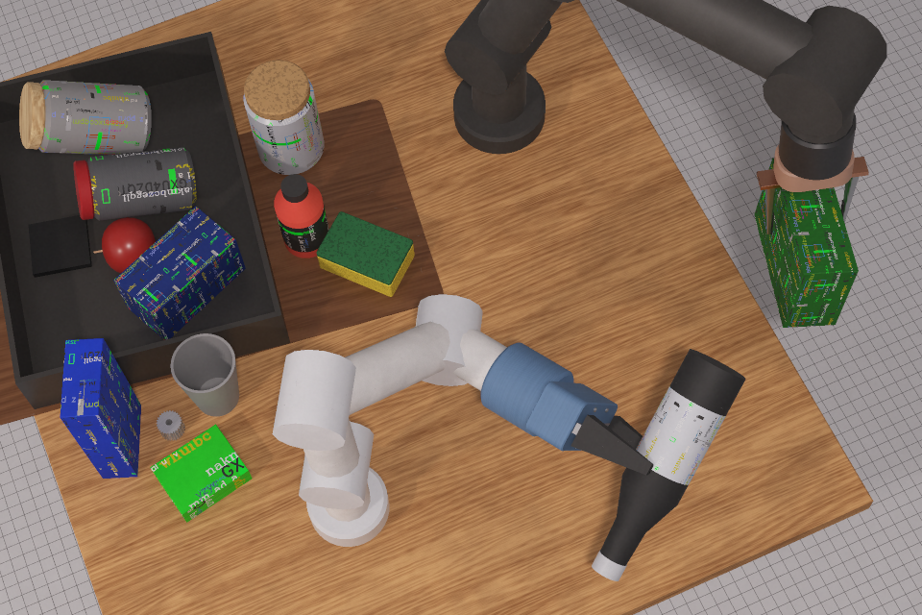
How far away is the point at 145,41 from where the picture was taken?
79.20 inches

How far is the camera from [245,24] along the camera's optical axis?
201.9 cm

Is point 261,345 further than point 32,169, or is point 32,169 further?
point 32,169

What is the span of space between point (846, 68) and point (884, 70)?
138.8 centimetres

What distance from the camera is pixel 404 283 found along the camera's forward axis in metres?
1.85

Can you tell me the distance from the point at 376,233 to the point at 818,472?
57.0cm

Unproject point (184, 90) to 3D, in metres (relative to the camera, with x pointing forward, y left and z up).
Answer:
(1.973, 0.346, 0.272)

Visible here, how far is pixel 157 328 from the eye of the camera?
1797 millimetres

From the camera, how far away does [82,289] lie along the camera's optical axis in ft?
6.09

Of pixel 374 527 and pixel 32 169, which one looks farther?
pixel 32 169

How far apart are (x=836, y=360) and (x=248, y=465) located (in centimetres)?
117.6

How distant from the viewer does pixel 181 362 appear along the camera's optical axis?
1.73 m

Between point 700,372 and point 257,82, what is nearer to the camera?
point 700,372

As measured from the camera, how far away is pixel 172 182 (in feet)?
5.96

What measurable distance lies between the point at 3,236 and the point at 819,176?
93.5 centimetres

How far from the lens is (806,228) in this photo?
1705 millimetres

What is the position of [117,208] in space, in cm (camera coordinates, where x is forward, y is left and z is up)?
(181.1, 39.5, 11.4)
